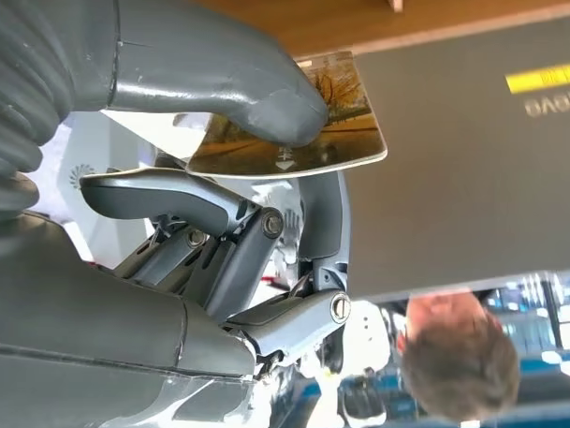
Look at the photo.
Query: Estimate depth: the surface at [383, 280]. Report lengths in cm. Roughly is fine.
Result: 27
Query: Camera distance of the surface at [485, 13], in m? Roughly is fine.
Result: 0.17
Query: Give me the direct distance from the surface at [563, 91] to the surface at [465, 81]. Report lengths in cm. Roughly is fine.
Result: 7
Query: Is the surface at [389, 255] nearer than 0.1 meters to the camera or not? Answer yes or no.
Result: no
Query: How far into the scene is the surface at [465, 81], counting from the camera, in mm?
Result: 301
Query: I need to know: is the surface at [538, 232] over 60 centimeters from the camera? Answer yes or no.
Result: no
